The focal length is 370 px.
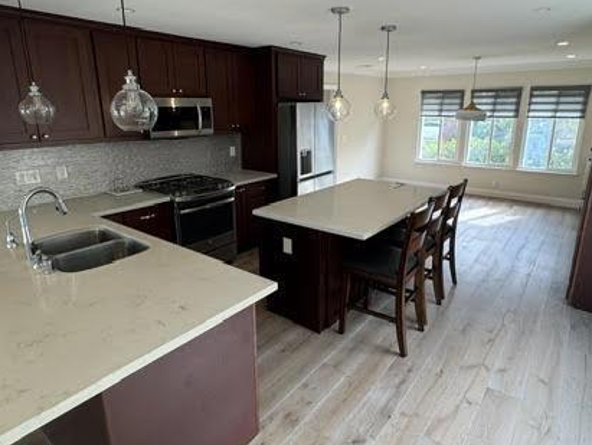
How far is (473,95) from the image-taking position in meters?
6.74

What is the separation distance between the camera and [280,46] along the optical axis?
4221 mm

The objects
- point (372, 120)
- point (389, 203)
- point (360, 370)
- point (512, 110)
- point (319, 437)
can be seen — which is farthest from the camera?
point (372, 120)

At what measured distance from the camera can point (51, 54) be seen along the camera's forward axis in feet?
9.03

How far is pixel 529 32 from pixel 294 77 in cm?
251

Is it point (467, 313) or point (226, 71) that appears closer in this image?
point (467, 313)

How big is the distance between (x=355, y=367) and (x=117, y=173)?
2.79 meters

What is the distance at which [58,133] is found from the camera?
2895 mm

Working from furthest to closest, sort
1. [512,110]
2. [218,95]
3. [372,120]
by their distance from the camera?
[372,120] → [512,110] → [218,95]

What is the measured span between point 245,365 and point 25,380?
0.92m

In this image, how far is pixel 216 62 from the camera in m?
3.93

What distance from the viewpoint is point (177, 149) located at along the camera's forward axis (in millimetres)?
4052

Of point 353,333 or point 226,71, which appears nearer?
point 353,333

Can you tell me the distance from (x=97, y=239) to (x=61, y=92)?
4.34ft

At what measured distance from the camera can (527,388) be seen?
2.33 m

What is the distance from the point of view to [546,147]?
6355mm

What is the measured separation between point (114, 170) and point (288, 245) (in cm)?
195

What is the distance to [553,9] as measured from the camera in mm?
2561

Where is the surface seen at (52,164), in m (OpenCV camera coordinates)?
(-2.07, -0.50, 3.13)

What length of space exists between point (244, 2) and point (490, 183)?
624 centimetres

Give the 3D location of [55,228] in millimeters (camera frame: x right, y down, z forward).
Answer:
(-1547, 26, 2392)

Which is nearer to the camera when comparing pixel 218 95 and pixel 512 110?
pixel 218 95

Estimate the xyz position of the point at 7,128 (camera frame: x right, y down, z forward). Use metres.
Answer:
(-2.07, -0.68, 2.63)
